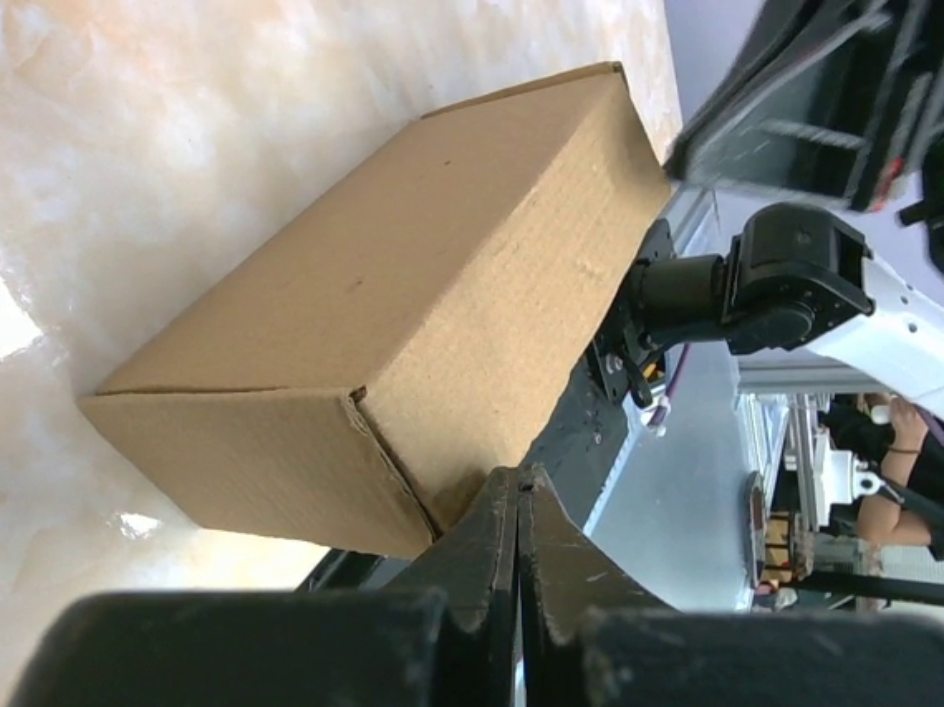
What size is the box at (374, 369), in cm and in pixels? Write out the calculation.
Physical size ≈ 19.2 cm
Opposite edges: (197, 521), (646, 139)
Size in pixels = sqrt((646 - 197)^2 + (521 - 139)^2) = 590 px
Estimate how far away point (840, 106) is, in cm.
23.8
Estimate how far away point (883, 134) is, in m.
0.236
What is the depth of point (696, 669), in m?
0.032
